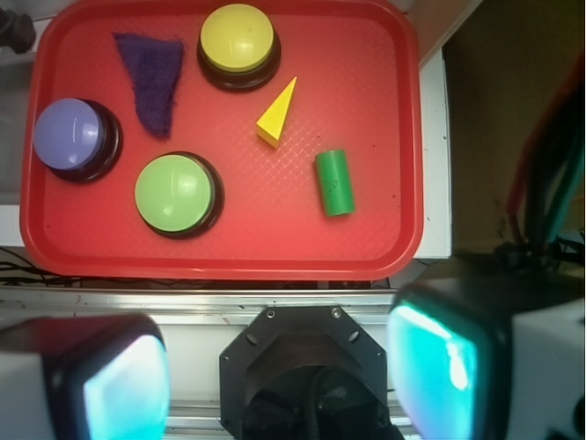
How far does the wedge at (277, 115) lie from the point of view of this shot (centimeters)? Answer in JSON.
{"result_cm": 27.9}
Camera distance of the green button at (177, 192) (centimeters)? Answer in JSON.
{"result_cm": 27.0}
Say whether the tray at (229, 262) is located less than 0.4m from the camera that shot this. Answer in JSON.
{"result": true}
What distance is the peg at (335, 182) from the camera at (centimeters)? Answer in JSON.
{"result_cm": 28.3}
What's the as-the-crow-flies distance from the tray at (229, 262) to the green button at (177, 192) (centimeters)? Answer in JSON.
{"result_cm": 8.4}
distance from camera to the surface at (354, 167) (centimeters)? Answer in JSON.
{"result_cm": 31.0}
